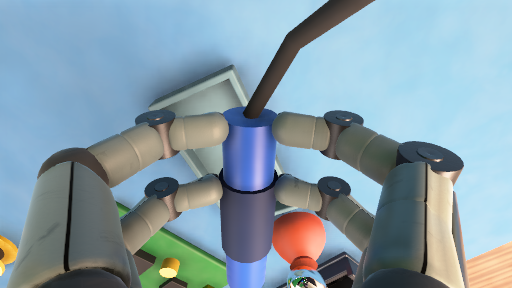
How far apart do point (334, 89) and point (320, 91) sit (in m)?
0.012

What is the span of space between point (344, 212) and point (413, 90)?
16.3cm

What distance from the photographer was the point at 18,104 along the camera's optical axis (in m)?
0.216

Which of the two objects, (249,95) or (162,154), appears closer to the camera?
(162,154)

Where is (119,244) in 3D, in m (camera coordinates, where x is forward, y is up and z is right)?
(0.054, -0.022, -0.030)

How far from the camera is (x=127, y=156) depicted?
84mm

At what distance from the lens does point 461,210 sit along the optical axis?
28.8cm

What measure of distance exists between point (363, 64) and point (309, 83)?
0.046 metres

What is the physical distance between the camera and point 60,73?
0.662 feet

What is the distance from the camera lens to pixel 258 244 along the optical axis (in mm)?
139

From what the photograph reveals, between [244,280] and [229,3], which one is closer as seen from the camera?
[244,280]

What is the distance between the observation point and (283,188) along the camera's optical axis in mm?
122

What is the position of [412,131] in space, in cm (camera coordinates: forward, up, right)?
(23.3, 1.2, 15.0)

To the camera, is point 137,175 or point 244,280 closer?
point 244,280

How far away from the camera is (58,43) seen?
190 mm

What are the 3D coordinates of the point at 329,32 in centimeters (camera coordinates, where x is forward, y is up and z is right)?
(18.7, 8.6, 5.7)

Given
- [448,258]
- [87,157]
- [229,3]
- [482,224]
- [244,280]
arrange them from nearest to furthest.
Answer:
[448,258] → [87,157] → [244,280] → [229,3] → [482,224]

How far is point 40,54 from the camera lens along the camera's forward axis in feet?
0.637

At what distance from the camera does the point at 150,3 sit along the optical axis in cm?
17.7

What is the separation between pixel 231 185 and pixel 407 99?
184 millimetres

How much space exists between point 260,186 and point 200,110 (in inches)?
4.65

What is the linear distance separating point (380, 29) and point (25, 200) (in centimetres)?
39.7

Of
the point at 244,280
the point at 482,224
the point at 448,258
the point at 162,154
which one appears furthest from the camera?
the point at 482,224
